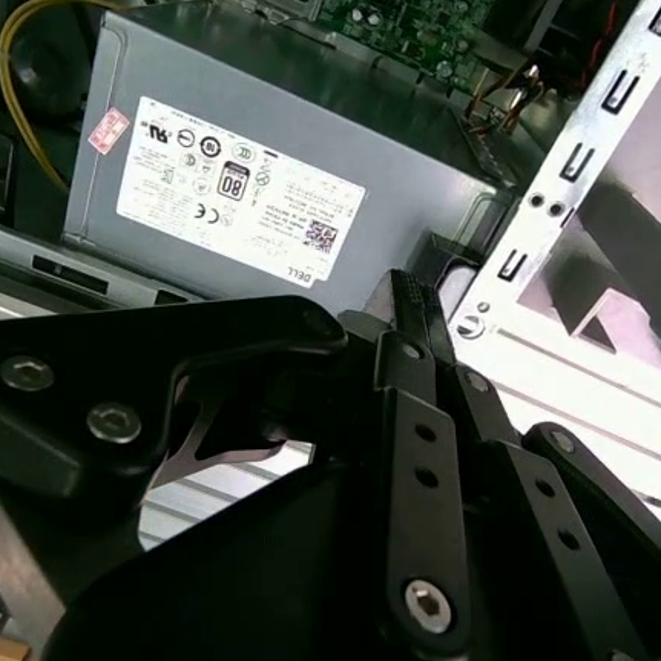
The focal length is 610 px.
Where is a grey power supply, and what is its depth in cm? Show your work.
Position in the image: (256, 163)
Opposite edges: (88, 100), (457, 240)
Apparent size = √((457 − 88)² + (240 − 100)²) = 395 px
Physical size ≈ 12.9 cm
Depth = focal length × physical size / apparent size = 610 × 12.9 / 395 = 19.9 cm
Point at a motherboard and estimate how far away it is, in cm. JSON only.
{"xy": [424, 25], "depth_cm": 30.4}
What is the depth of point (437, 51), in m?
0.310
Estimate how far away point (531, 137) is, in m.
0.251
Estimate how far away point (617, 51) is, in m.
0.166
